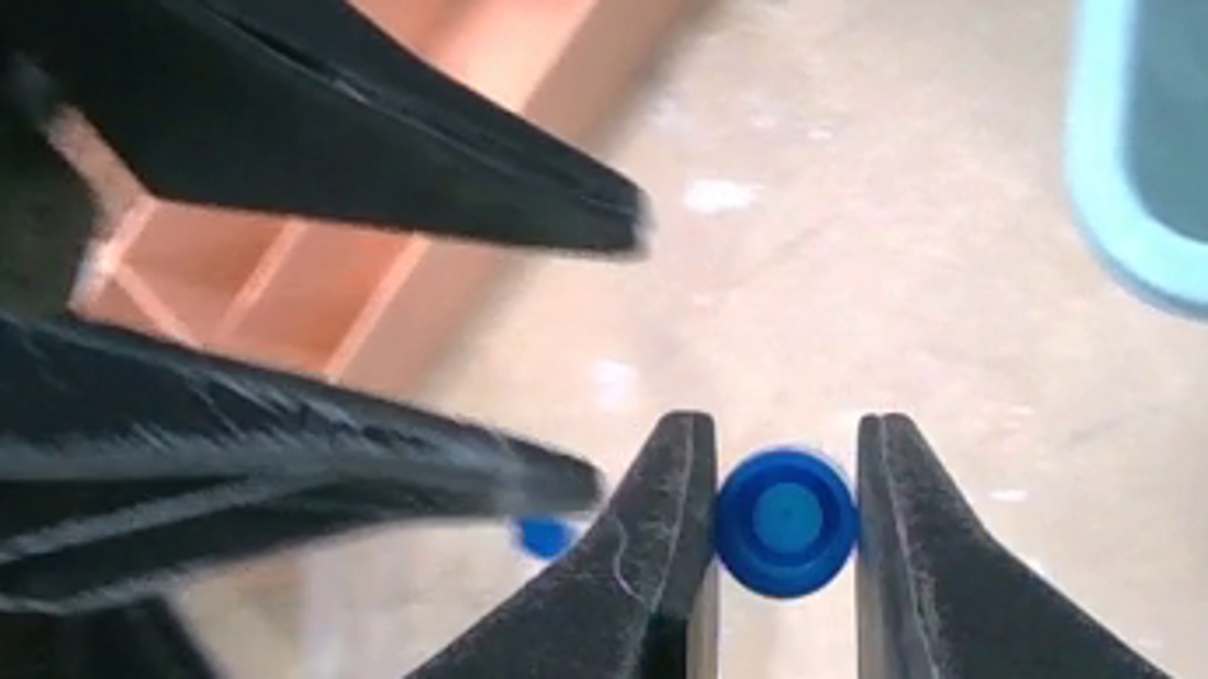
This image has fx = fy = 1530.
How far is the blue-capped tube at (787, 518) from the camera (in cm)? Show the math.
Physical size ≈ 1.3 cm
Edges: (787, 449), (787, 600)
Apparent size = 600 − 449 = 151 px
Depth = focal length × physical size ÷ apparent size = 1530 × 1.3 ÷ 151 = 13.2 cm
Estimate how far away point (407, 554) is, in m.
0.518
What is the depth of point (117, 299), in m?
0.482
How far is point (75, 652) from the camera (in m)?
0.545
